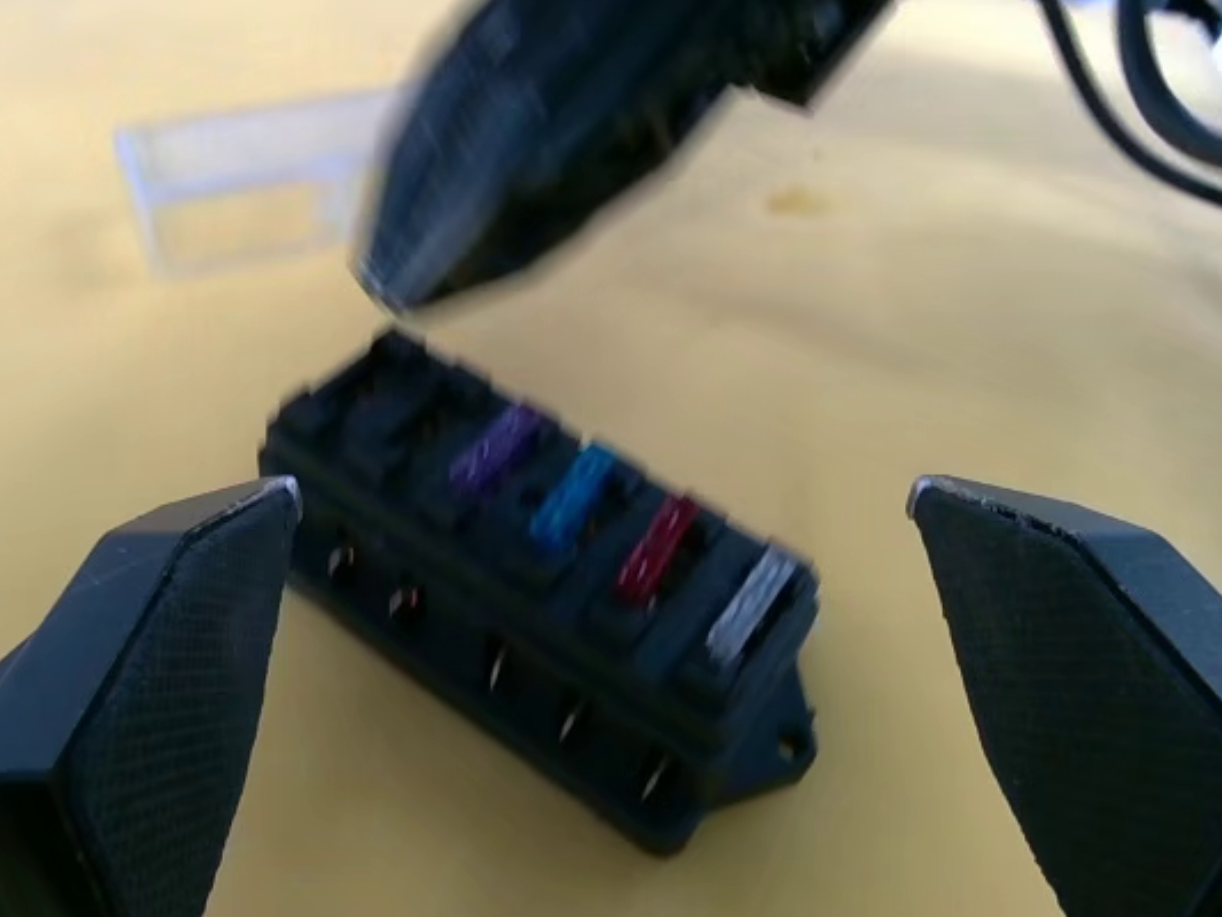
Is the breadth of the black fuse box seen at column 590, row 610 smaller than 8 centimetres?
Yes.
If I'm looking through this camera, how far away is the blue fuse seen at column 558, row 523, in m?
Roughly 0.136 metres.
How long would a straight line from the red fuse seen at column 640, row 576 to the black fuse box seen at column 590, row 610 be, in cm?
Roughly 0.9 centimetres.
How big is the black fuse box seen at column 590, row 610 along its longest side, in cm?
Roughly 10.2 centimetres.
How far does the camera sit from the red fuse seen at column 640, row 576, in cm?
Roughly 13.1 centimetres.
